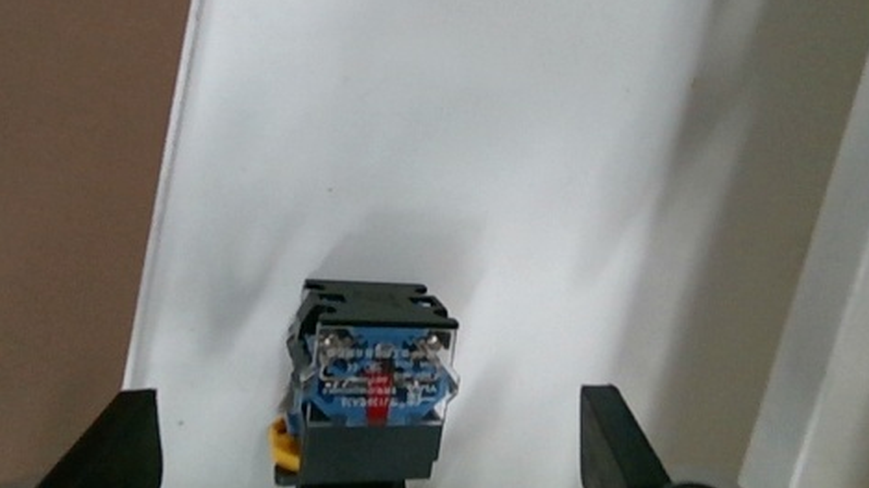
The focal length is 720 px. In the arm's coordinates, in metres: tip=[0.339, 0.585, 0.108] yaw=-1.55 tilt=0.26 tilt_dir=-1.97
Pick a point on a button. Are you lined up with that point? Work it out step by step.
Button: at (365, 433)
Going straight down, the gripper lands at: (364, 385)
Offset right in the picture ≈ 0.000 m
Offset up in the picture ≈ -0.013 m
Picture right, in the arm's axes = (cos(yaw), sin(yaw)) = (cos(-1.55), sin(-1.55)) = (0.021, -1.000)
Picture up, in the arm's axes = (-sin(yaw), cos(yaw)) = (1.000, 0.021)
Move = offset right * picture right + offset up * picture up = 0.000 * (0.021, -1.000) + (-0.013) * (1.000, 0.021) = (-0.013, 0.000) m
New position = tip + move = (0.339, 0.585) + (-0.013, 0.000) = (0.326, 0.585) m
Length of the move = sqrt((-0.013)^2 + 0.000^2) = 0.013 m
Lined up (within 0.02 m)? 0.013 < 0.02, so yes
